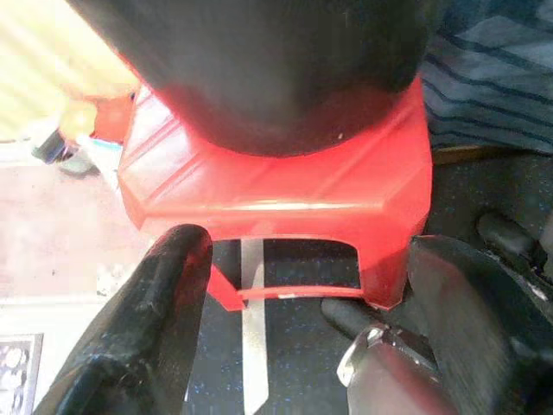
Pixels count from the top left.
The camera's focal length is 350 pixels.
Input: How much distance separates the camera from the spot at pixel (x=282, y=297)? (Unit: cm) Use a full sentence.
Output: From the look of it, the spot at pixel (x=282, y=297) is 65.1 centimeters from the camera.
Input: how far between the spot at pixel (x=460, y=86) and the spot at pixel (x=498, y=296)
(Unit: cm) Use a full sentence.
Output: Measured point to point, the spot at pixel (x=460, y=86) and the spot at pixel (x=498, y=296) are 47.0 centimeters apart.
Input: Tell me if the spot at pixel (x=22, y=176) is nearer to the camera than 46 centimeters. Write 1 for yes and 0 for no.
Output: 0
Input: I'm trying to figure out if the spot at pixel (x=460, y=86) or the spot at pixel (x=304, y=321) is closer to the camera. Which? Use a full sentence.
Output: Checking the spot at pixel (x=460, y=86) against the spot at pixel (x=304, y=321), the one with less depth is the spot at pixel (x=460, y=86).
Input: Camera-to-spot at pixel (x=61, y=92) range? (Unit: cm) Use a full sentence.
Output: The z-distance from the camera to the spot at pixel (x=61, y=92) is 75.0 centimeters.
